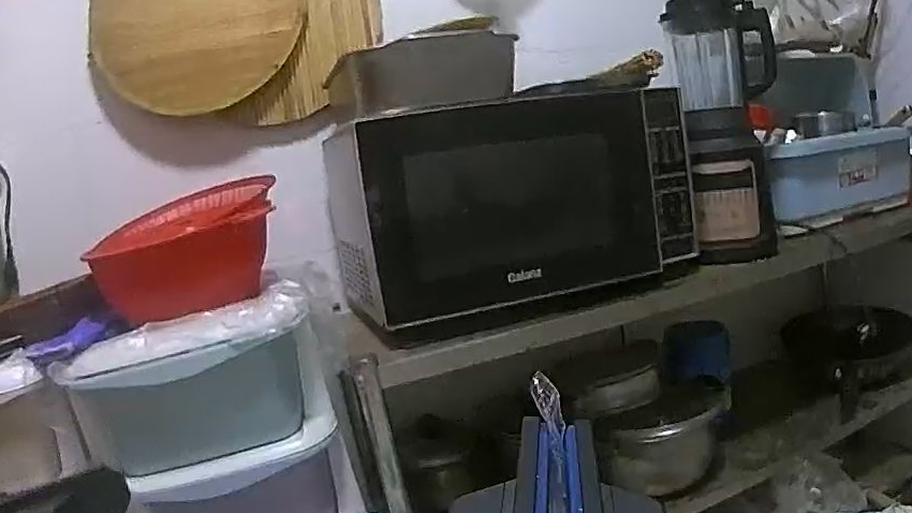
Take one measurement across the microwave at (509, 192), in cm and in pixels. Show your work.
Real size ≈ 28.1 cm
Endpoints: (495, 99), (529, 315)
Size in the image = √((529 - 495)² + (315 - 99)²) = 219 px
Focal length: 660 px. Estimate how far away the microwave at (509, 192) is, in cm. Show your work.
Depth = focal length × real size / size in the image = 660 × 28.1 / 219 = 84.7 cm
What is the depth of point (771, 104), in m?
1.219
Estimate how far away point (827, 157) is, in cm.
112.5
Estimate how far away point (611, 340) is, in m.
1.331
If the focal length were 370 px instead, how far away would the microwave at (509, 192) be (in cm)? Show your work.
Depth = focal length × real size / size in the image = 370 × 28.1 / 219 = 47.5 cm
